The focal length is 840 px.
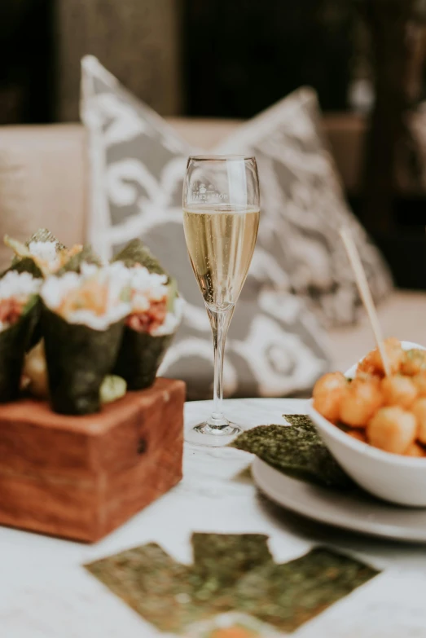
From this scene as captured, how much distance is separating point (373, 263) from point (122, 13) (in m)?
1.55

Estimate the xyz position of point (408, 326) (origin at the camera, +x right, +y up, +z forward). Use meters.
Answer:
(0.50, -0.02, 2.13)

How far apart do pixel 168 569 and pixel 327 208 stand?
1.75 m

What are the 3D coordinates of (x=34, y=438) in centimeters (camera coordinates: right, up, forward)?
(-14, -9, 64)

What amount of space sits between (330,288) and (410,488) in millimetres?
1536

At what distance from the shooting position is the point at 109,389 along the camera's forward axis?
68 cm

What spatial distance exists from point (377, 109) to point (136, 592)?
296 centimetres

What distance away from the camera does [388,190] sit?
3293mm

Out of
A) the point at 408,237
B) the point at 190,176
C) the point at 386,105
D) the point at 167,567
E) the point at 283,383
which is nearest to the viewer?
the point at 167,567

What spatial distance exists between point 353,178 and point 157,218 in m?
2.23

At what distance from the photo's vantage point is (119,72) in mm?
3277

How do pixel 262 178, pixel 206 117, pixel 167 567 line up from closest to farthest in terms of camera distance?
1. pixel 167 567
2. pixel 262 178
3. pixel 206 117

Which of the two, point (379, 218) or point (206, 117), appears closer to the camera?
point (379, 218)

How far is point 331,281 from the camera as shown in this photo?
2160 millimetres

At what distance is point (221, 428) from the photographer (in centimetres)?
93

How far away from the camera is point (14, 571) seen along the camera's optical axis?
0.61 metres

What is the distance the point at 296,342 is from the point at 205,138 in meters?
0.76

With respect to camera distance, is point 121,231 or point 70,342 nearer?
point 70,342

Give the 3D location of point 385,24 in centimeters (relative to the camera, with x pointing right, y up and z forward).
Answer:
(65, 111, 316)

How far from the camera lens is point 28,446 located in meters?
0.64

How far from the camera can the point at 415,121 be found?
13.3 ft

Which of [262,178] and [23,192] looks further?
[262,178]

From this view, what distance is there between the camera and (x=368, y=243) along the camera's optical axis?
2426 mm
